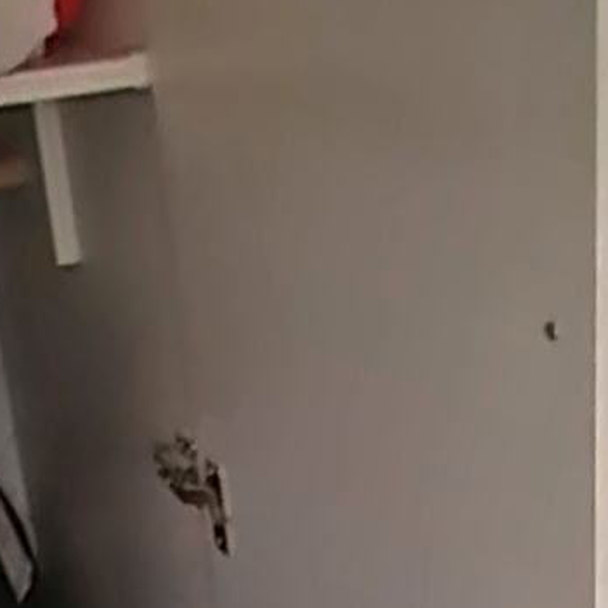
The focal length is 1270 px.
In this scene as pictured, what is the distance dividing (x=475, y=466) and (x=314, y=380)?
4.88 inches

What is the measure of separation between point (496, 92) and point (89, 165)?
1.378 feet

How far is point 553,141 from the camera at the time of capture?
49.2cm

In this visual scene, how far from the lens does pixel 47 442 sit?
116.0 centimetres

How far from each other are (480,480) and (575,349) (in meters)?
0.203

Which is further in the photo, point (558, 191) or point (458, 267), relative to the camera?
point (458, 267)

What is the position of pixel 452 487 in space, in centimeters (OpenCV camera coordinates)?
(10.4, 12.8, 87.3)

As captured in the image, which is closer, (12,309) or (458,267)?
(458,267)

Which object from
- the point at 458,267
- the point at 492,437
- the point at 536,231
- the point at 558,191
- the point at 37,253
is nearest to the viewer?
the point at 558,191

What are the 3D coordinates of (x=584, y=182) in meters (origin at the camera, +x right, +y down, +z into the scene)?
(0.111, -0.047, 0.501)

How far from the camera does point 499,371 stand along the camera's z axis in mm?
758

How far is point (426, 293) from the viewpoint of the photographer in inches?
29.11

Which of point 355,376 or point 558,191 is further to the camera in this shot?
point 355,376

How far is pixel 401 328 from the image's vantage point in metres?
0.787

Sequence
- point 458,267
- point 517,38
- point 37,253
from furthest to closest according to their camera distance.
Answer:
point 37,253 > point 458,267 > point 517,38

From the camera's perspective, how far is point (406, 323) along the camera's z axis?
778mm

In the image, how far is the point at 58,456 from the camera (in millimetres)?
1154

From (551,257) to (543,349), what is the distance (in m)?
0.111

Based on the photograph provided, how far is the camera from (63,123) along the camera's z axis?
87.6 cm

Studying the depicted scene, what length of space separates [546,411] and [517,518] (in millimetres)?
130

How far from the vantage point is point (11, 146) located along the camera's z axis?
0.944m

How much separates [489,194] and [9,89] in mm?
224

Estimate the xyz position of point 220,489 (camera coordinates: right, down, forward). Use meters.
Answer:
(-0.050, 0.113, 0.763)
